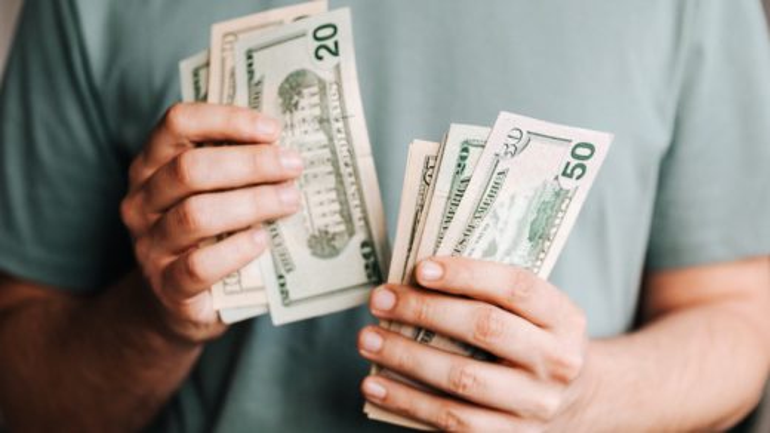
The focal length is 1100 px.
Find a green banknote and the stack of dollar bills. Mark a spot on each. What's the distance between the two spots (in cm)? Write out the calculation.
Green banknote: at (330, 175), depth ~ 57.2 cm
Stack of dollar bills: at (489, 205), depth ~ 52.9 cm
Gap in the image plane ~ 8.0 cm
Depth gap = 57.2 - 52.9 = 4.3 cm
Straight-line distance = sqrt(gap in the image plane**2 + depth gap**2) = sqrt(8.0**2 + 4.3**2) = 9.1 cm
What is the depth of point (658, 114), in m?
0.59
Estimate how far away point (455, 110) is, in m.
0.58
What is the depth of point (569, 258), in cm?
59.4
